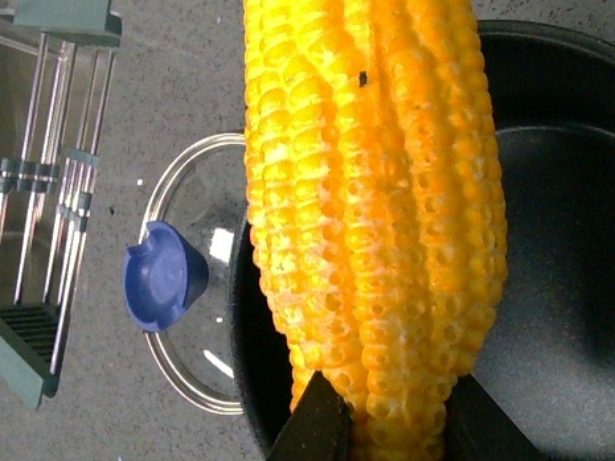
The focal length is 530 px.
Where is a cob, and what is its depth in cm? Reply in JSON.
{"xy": [368, 180], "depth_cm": 8.0}
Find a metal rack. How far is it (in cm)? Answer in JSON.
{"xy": [37, 180], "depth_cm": 53.7}
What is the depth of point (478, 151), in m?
0.085
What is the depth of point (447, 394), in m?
0.081
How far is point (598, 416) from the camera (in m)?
0.189
